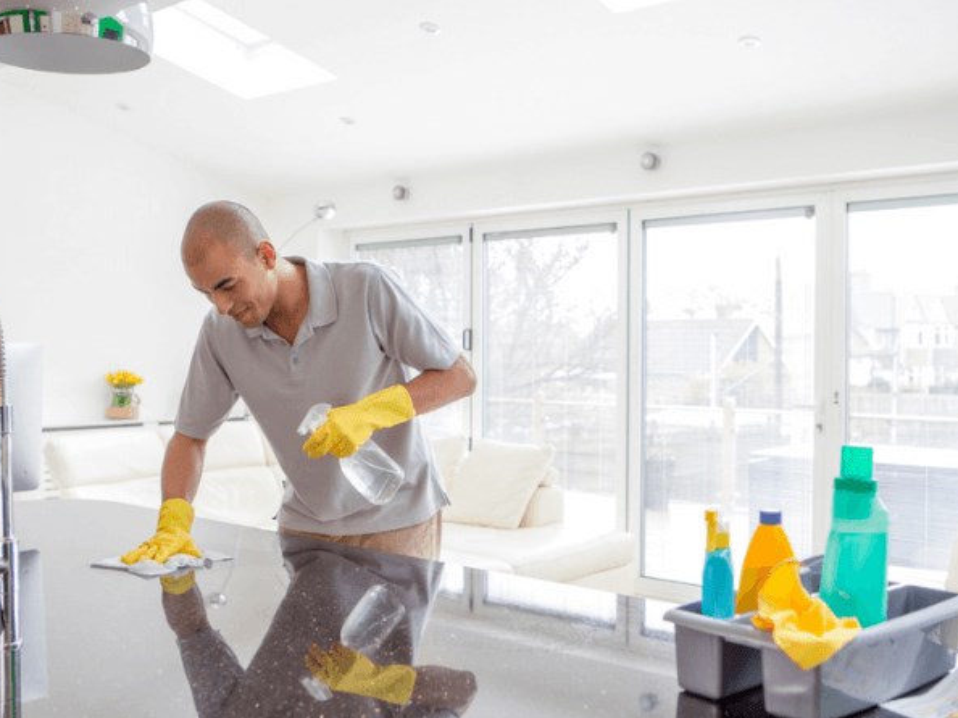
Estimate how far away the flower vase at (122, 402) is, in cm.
626.2
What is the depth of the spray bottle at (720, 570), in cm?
105.7
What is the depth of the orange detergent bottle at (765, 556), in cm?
106.3
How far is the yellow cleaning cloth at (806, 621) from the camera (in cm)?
95.0
